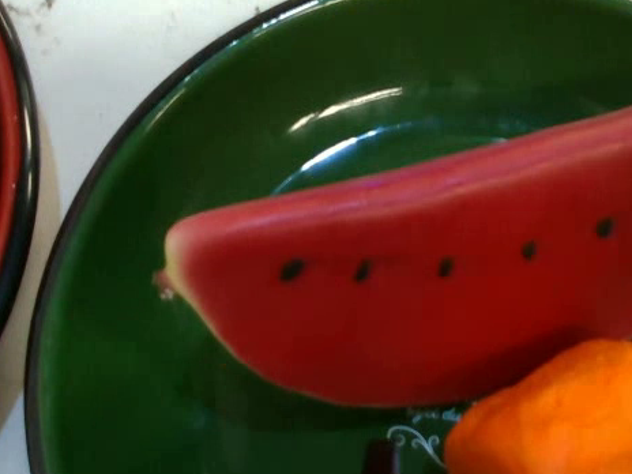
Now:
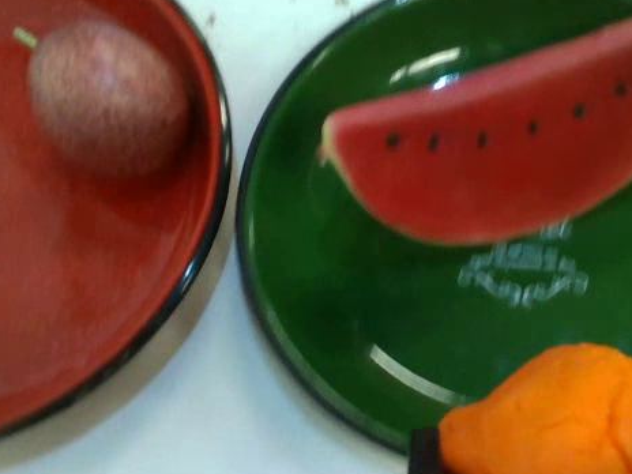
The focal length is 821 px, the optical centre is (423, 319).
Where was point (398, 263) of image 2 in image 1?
[300, 411]
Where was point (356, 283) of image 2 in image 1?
[231, 441]
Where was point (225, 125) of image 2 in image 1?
[27, 187]
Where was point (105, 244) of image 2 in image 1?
out of view
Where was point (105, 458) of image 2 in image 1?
out of view
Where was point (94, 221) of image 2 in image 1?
out of view
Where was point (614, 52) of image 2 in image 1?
out of view
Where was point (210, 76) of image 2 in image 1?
[10, 104]
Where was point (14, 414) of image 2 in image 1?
out of view
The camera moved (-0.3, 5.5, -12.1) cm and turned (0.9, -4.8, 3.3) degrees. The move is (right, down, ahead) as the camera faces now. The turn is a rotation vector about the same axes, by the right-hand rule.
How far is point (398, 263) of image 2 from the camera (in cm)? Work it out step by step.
Same point in image 1: (300, 411)
Lens distortion: small
Corrected for the turn = (300, 411) rotated by (-0.9, 4.8, -3.3) degrees = (375, 428)
Disparity in y = 428 - 263 = 165 px
Pixels from centre = 428 - 319 = 109 px
Depth = (focal length * move down - pixels from centre * move ahead) / disparity = (821 * 5.5 - 109 * (-12.1)) / 165 = (4515.5 - (-1318.9)) / 165 = 5834.4 / 165 = 35.4 cm
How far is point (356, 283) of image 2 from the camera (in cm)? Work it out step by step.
Same point in image 1: (231, 441)
Lens distortion: small
Corrected for the turn = (231, 441) rotated by (-0.9, 4.8, -3.3) degrees = (309, 461)
Disparity in y = 461 - 283 = 178 px
Pixels from centre = 461 - 319 = 142 px
Depth = (focal length * move down - pixels from centre * move ahead) / disparity = (821 * 5.5 - 142 * (-12.1)) / 178 = (4515.5 - (-1718.2)) / 178 = 6233.7 / 178 = 35.0 cm
